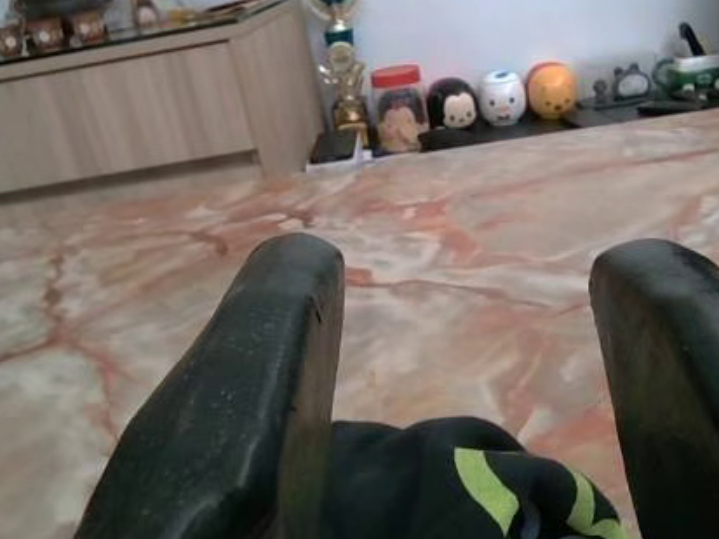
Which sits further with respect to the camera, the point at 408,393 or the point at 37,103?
the point at 37,103

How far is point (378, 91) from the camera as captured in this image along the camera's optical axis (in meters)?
1.287

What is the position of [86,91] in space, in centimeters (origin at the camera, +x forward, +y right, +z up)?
(94.4, -35.7, 23.5)

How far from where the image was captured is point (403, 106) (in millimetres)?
1292

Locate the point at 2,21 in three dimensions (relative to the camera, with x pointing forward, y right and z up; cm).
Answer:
(99.8, -49.3, 34.5)

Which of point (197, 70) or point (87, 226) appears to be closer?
point (87, 226)

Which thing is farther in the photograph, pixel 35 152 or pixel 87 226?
pixel 35 152

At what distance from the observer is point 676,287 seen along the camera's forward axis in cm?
8.0

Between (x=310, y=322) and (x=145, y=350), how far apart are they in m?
0.450

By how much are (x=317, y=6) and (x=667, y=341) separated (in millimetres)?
1430

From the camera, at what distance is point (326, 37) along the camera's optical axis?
1.400m

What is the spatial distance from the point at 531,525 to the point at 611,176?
1.539 feet

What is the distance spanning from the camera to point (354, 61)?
4.447 feet

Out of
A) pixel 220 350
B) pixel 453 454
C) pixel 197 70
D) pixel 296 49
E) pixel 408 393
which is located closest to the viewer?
pixel 220 350

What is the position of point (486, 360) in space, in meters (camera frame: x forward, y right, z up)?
(0.405, 0.074, -0.053)

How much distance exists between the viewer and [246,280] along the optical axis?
8.7 centimetres

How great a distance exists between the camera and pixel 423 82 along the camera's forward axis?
57.46 inches

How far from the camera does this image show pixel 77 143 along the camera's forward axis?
973 mm

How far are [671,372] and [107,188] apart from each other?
3.303ft

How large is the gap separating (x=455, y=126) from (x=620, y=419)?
4.354 feet

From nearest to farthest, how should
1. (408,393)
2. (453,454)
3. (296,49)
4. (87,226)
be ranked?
(453,454) < (408,393) < (87,226) < (296,49)

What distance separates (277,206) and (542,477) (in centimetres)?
56.6

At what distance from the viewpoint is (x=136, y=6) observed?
1134 millimetres
